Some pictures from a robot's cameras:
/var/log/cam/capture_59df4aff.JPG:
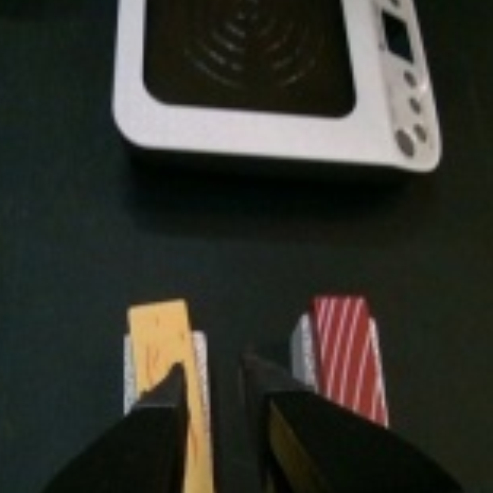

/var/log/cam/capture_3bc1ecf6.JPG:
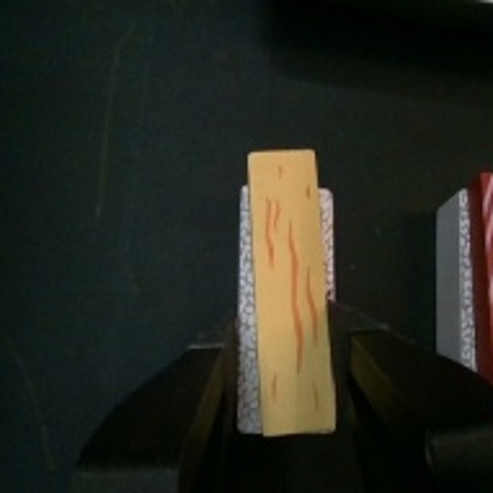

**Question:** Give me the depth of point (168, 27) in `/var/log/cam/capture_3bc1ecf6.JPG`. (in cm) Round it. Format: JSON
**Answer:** {"estimate_cm": 19}

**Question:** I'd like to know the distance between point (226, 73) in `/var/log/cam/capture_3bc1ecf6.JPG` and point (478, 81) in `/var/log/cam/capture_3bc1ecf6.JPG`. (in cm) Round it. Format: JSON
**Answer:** {"estimate_cm": 12}

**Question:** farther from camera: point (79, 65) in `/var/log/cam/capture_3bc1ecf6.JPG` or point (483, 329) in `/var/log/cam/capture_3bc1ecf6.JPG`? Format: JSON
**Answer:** {"estimate": "point (79, 65) in `/var/log/cam/capture_3bc1ecf6.JPG`"}

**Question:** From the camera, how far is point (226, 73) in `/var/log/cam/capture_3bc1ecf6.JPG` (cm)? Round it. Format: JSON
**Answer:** {"estimate_cm": 18}

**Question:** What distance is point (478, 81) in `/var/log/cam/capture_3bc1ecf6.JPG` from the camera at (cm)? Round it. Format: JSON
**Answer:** {"estimate_cm": 18}

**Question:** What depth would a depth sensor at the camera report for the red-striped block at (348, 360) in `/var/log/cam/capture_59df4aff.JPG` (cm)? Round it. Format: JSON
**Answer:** {"estimate_cm": 21}

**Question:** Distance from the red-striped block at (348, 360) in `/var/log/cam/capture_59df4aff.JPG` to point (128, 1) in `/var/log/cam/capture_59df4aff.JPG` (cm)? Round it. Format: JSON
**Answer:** {"estimate_cm": 18}

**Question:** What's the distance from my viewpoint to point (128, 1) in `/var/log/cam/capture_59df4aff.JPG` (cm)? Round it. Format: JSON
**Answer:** {"estimate_cm": 27}

